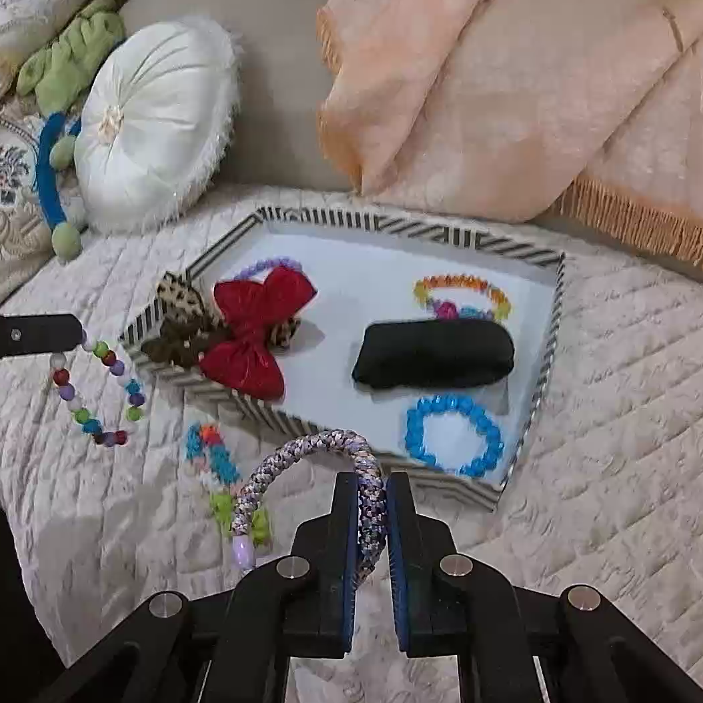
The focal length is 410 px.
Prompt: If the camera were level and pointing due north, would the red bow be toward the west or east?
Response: west

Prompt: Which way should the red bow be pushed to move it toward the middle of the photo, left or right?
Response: right

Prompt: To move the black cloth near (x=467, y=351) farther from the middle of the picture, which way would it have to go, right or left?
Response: right

